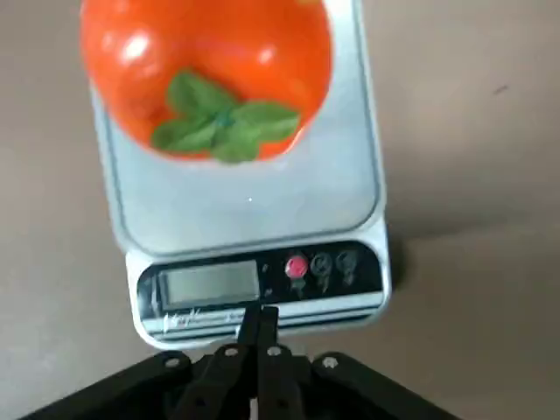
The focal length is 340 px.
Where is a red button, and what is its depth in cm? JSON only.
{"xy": [297, 267], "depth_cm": 19.7}
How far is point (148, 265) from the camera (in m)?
0.194
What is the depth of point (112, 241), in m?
0.209
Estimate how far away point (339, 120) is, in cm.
18.3
